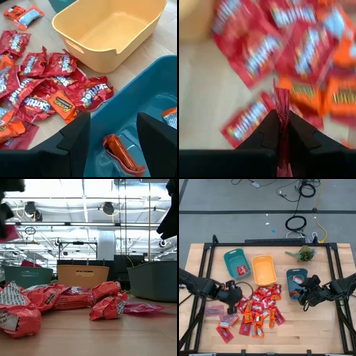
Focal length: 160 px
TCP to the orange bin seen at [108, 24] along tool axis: 12.5 inches
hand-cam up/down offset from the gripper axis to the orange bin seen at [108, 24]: up: 2.6 inches
